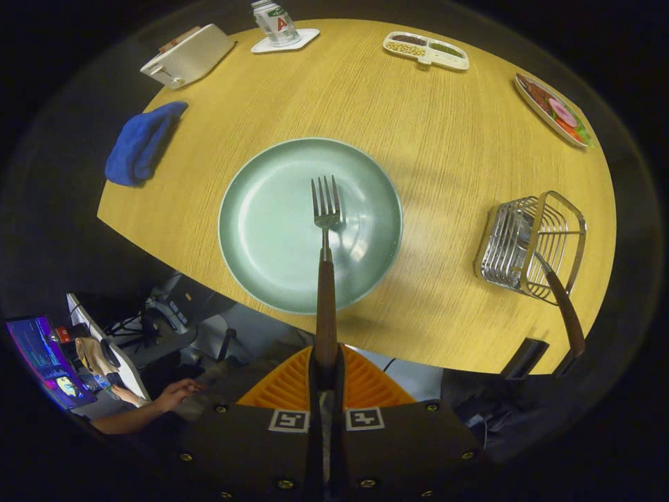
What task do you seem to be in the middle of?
I seem to be using a fork at a table, perhaps setting it for a meal or moving the fork to or from the plate.
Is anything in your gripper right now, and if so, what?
Yes, a fork with a brown handle and metal tines.
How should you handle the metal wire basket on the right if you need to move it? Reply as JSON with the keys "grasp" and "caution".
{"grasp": "hold it by its raised handle or a firm part of the frame", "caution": "keep it upright so the utensil inside doesn't fall out"}
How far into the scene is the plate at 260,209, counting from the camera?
27.0cm
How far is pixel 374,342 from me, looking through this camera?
25.7cm
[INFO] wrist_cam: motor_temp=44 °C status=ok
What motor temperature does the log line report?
44 °C
